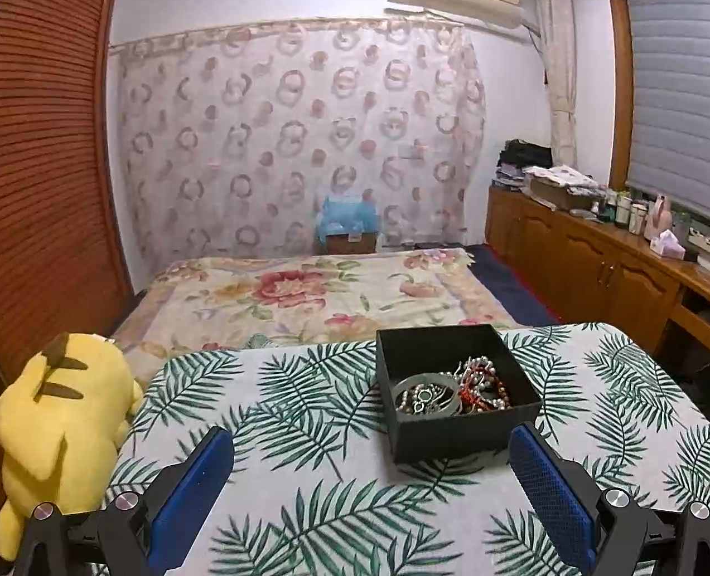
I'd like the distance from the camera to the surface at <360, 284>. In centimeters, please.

about 125.9 cm

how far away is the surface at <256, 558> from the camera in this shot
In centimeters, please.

about 18.0 cm

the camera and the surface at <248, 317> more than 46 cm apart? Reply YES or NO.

YES

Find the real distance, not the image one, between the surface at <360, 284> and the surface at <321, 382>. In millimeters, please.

about 911 mm

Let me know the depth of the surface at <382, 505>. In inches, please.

about 8.8 in

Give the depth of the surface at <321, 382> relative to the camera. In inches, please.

about 14.1 in

